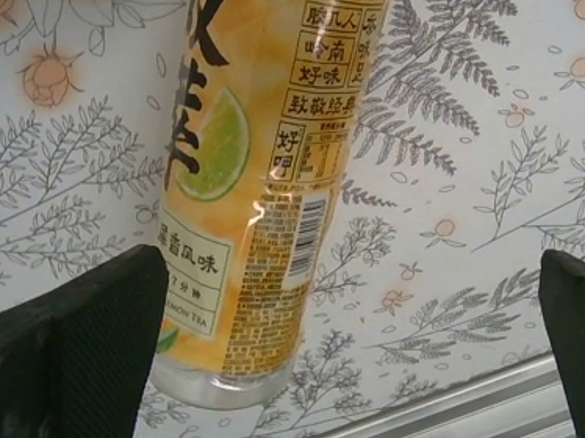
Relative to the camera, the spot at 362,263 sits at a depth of 277 mm.
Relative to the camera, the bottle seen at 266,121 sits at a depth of 182 mm.
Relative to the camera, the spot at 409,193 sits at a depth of 263 mm.
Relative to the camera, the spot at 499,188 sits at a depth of 263 mm.
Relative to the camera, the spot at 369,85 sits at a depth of 241 mm.
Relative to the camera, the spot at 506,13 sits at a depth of 230 mm.
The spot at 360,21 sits 178 mm from the camera.
